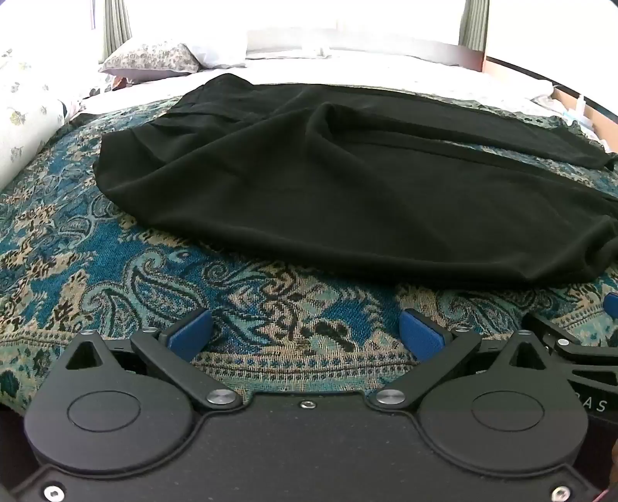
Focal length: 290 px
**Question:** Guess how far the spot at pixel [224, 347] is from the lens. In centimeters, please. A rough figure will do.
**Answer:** 13

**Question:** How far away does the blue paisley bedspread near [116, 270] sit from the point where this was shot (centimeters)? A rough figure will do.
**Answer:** 16

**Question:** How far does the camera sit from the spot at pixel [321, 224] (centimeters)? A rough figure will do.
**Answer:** 20

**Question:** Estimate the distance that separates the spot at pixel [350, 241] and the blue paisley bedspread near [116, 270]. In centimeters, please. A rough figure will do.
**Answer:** 16

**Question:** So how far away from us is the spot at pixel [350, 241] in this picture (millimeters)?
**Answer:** 185

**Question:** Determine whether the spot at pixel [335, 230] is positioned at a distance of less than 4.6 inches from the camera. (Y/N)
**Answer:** N

